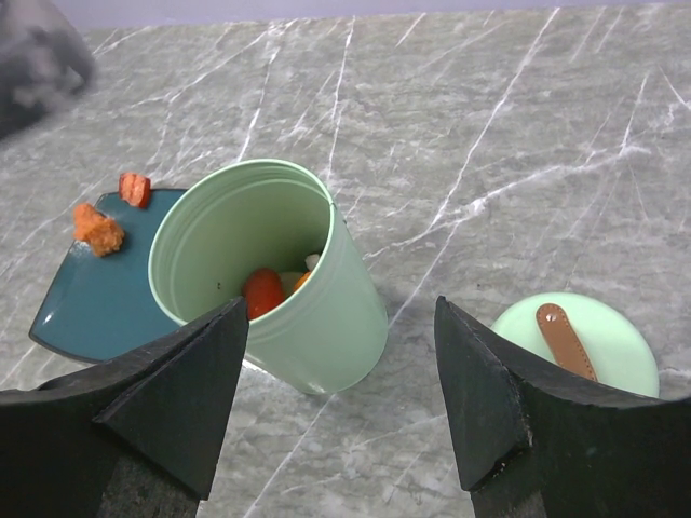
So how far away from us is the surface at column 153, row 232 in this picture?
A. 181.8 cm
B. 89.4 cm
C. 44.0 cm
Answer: C.
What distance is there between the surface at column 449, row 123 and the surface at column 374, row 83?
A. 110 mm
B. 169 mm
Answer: A.
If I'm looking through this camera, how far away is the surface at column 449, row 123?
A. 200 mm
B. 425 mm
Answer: B.
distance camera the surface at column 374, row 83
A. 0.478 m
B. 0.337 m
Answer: A.
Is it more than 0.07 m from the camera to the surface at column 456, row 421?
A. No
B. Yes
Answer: B.
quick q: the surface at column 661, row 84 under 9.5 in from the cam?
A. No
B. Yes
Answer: A.
